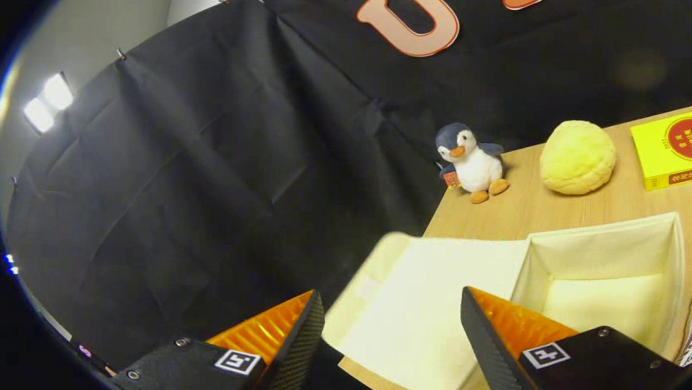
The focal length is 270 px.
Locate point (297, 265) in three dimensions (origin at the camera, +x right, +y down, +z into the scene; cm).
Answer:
(-17.6, 28.0, 92.3)

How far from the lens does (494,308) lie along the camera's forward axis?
4.12 inches

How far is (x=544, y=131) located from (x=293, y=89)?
93.2cm

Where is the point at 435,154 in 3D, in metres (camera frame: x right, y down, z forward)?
(0.387, -0.204, 1.132)

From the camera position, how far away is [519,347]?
0.071 metres

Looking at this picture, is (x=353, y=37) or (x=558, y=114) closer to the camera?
(x=558, y=114)

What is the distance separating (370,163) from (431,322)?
32.19 inches

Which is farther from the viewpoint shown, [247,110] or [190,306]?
[247,110]

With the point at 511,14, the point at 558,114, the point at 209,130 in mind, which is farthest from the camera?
the point at 209,130

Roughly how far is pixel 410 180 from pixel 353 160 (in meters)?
0.279

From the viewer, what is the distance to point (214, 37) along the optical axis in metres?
0.855

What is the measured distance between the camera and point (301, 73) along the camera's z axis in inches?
40.82

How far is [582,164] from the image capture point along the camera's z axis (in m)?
0.355

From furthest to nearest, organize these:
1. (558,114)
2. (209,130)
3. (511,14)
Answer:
(209,130)
(558,114)
(511,14)

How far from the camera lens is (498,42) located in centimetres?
56.3

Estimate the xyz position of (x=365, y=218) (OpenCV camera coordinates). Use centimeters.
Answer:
(7.8, 11.0, 111.1)

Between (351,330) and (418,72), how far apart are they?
952 mm

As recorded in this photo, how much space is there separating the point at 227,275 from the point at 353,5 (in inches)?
44.68

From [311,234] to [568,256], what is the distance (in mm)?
821

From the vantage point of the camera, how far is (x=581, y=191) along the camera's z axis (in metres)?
0.385

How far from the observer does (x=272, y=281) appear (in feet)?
2.850

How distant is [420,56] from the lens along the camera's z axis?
0.793 m

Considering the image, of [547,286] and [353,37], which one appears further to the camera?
[353,37]
